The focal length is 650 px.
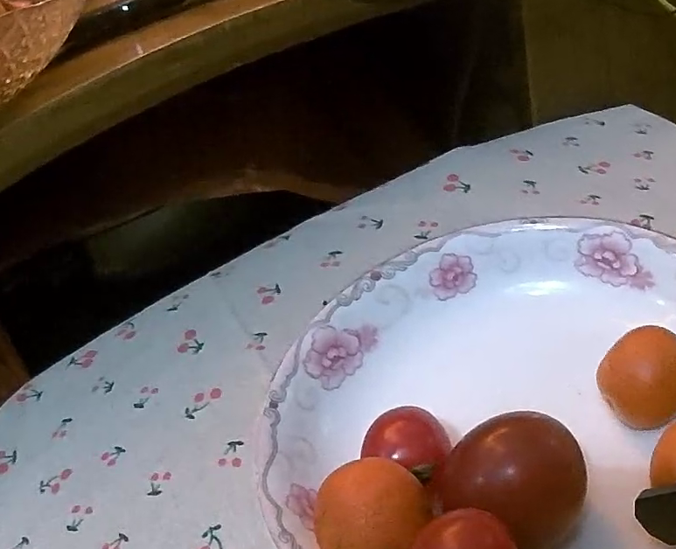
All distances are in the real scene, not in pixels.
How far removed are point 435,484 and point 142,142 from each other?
0.316 meters

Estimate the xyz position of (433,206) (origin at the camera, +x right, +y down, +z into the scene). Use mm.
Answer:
(48, -35, 331)

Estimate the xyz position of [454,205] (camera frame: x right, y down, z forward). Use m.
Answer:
(0.058, -0.036, 0.327)

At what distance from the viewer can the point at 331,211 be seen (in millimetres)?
356

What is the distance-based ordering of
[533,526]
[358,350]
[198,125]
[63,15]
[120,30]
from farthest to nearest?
1. [198,125]
2. [120,30]
3. [63,15]
4. [358,350]
5. [533,526]

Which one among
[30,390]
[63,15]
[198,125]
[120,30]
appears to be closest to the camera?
[63,15]

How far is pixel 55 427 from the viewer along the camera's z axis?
0.951ft

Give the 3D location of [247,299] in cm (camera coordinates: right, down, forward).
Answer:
(-4.5, 1.1, 31.9)

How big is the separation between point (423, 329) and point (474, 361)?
0.025 metres

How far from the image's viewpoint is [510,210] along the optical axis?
314mm

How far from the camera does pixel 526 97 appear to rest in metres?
0.380

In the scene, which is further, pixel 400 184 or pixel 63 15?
pixel 400 184

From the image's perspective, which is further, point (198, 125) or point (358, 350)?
point (198, 125)

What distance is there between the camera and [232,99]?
0.426m

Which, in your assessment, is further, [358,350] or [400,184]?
[400,184]

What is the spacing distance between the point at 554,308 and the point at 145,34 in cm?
25.0

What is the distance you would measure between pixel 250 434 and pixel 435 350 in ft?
0.263

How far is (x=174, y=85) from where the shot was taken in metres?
0.289

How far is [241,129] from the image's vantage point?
1.316 ft

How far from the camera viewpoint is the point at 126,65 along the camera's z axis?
0.273 meters

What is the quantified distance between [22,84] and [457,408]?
0.843 feet

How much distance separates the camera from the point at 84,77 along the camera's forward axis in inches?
10.95

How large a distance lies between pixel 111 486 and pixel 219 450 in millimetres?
51
